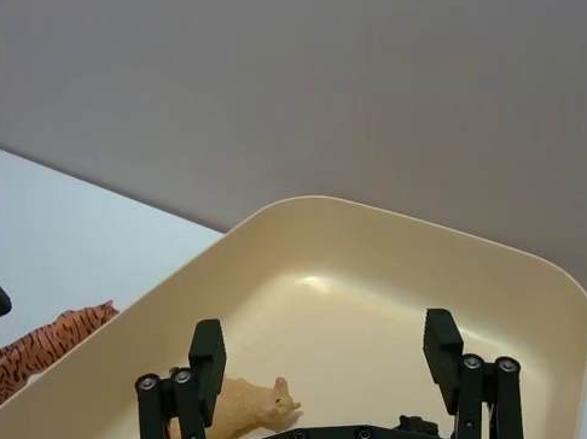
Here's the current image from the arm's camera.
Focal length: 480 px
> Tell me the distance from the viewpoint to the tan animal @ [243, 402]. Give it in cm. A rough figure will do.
30
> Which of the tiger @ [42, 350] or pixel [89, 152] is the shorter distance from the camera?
tiger @ [42, 350]
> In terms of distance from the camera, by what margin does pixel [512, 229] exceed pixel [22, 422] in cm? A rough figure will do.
6
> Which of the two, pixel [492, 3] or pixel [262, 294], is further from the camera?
pixel [262, 294]
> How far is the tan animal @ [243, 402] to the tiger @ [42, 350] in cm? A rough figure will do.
15
